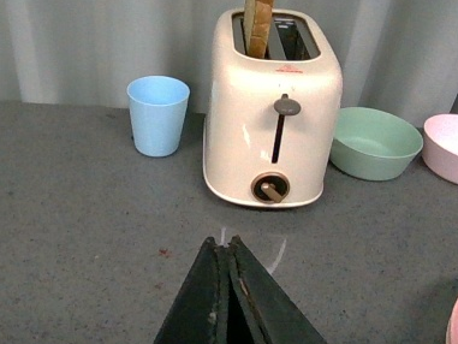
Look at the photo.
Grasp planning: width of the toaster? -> Approximately 0.128 meters
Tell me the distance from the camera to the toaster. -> Approximately 0.453 meters
